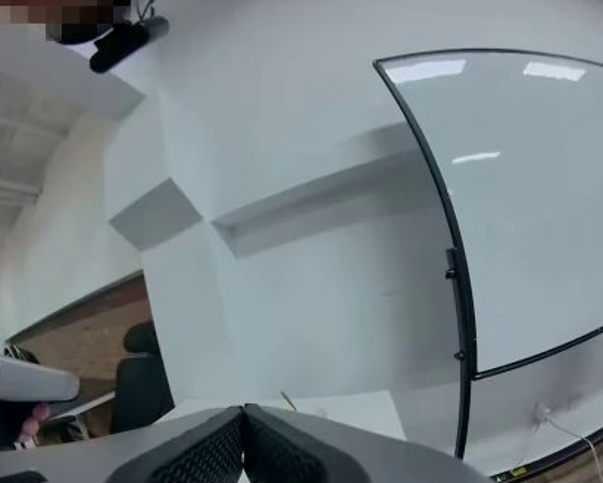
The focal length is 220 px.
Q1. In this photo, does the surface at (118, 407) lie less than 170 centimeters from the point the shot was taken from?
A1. Yes.

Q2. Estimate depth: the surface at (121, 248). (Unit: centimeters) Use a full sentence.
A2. In camera coordinates, the surface at (121, 248) has a depth of 99 centimeters.

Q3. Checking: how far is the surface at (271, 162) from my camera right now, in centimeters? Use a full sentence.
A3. The surface at (271, 162) sits 80 centimeters from the camera.

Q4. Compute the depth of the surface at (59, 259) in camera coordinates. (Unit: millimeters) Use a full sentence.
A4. In this image, the depth of the surface at (59, 259) is roughly 1165 millimeters.

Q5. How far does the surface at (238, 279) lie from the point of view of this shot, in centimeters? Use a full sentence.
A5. The surface at (238, 279) lies at roughly 91 centimeters from the camera.

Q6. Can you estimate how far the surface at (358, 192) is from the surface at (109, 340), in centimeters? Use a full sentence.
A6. The vector from the surface at (109, 340) to the surface at (358, 192) has a length of 184 centimeters.

